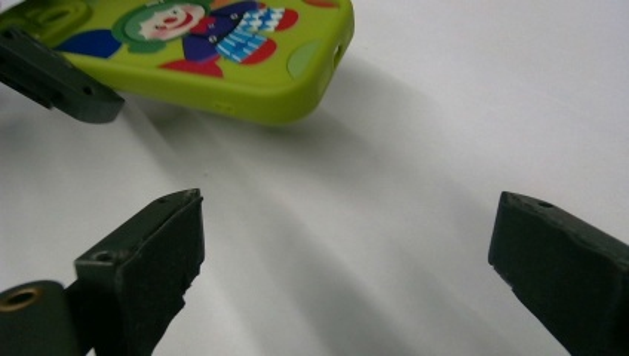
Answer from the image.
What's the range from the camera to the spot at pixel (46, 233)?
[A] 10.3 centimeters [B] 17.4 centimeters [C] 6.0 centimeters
B
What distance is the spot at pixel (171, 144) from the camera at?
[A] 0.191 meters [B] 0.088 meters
A
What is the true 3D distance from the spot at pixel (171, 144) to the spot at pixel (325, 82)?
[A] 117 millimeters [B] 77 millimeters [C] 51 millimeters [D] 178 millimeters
A
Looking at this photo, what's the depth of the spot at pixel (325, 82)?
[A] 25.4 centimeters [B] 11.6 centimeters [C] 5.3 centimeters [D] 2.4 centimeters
B
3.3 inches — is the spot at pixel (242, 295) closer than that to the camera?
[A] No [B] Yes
A
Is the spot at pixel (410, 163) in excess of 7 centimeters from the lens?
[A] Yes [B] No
A
